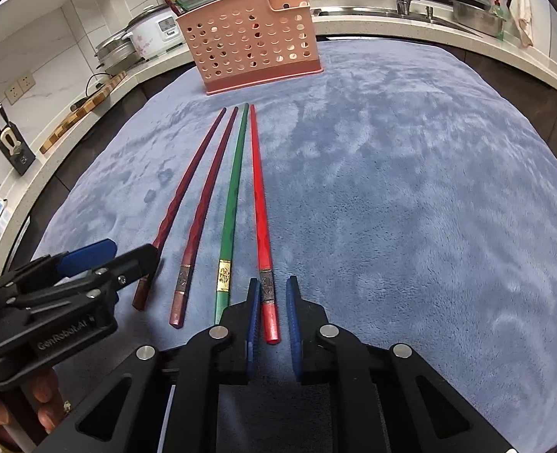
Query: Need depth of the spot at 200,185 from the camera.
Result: 18.7 centimeters
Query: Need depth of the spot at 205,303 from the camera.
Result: 12.8 centimeters
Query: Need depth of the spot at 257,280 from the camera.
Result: 11.8 centimeters
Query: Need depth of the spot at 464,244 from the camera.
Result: 10.6 centimeters
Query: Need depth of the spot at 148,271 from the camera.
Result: 13.2 centimeters
